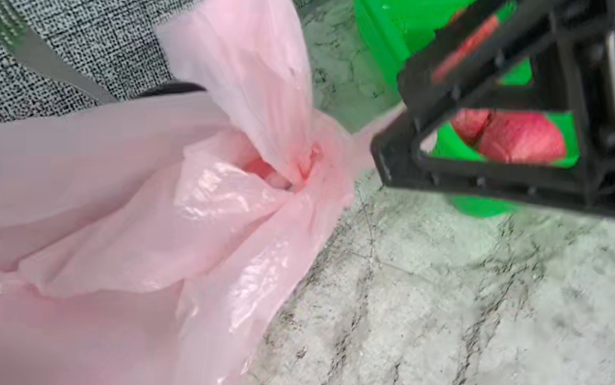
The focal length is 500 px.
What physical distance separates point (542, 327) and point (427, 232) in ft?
0.407

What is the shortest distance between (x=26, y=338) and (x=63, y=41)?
29.2 centimetres

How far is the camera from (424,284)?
0.404 meters

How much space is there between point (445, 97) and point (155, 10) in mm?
455

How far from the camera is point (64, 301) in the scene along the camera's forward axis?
27.8 cm

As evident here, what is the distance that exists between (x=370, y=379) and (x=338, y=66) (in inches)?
12.90

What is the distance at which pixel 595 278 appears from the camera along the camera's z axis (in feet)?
1.334

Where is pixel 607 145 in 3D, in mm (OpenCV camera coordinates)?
(78, -12, 119)

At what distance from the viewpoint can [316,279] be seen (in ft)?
1.338

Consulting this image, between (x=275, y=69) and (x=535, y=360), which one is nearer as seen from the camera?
(x=275, y=69)

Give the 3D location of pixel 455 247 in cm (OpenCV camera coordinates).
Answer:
(13.3, 4.6, 42.5)

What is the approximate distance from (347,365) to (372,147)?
0.835ft

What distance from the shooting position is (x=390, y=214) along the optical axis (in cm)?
44.6

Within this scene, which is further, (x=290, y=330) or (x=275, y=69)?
(x=290, y=330)

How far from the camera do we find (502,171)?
5.41 inches

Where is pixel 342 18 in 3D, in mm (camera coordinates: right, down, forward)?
(48, -186, 612)

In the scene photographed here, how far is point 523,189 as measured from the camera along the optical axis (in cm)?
13.7

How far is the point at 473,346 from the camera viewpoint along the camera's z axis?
37.1 cm

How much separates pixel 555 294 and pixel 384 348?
0.526 ft

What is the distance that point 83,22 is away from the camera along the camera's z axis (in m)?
0.496
